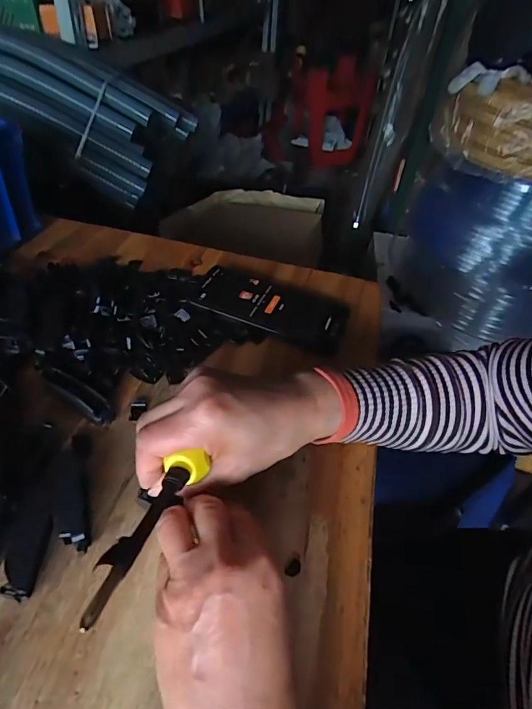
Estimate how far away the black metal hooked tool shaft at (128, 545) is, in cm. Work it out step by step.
Edges: (184, 469), (80, 629)
True size across the line of sight: about 8.8 cm
Size in pixels = sqrt((184 - 80)^2 + (629 - 469)^2) = 191 px
Focal length: about 430 px
Distance = focal length * true size / size in pixels = 430 * 8.8 / 191 = 19.8 cm
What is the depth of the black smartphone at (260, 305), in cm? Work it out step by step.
Edges: (197, 284), (344, 332)
True size across the line of sight: about 16.6 cm
Size in pixels = sqrt((344 - 197)^2 + (332 - 284)^2) = 155 px
Distance = focal length * true size / size in pixels = 430 * 16.6 / 155 = 46.1 cm
